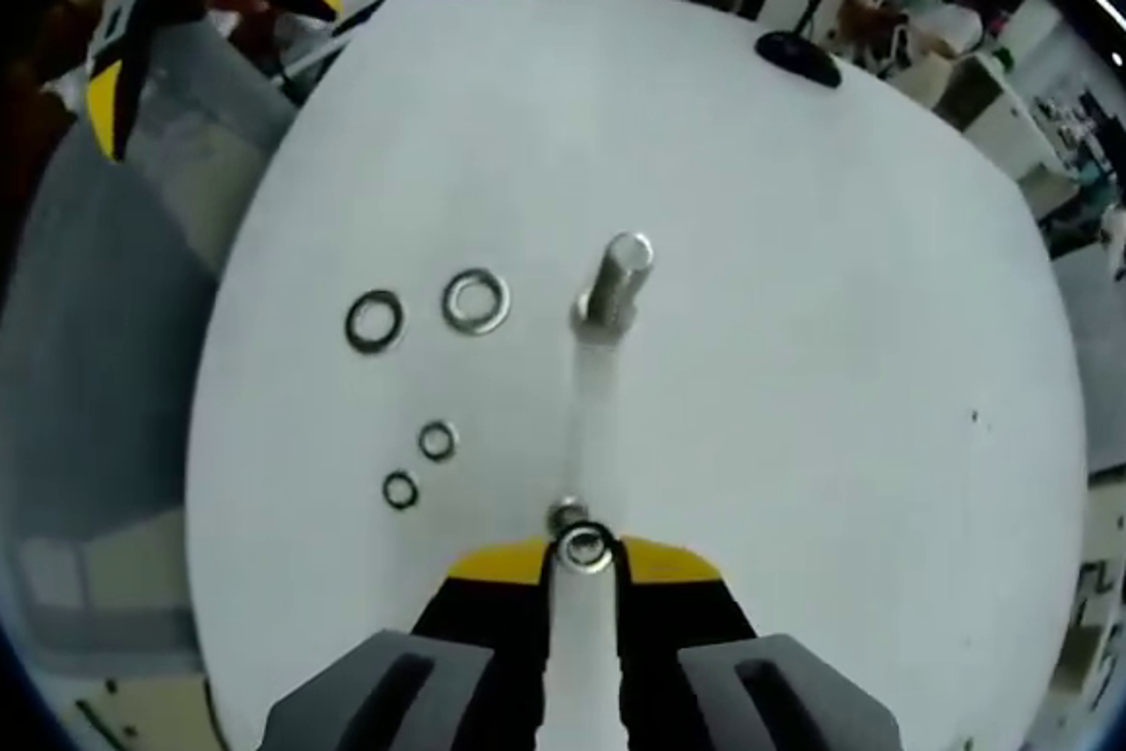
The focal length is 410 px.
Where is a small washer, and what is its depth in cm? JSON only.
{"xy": [476, 325], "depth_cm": 20.4}
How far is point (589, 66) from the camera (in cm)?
27.3
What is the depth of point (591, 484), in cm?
18.9
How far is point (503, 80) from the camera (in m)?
0.260
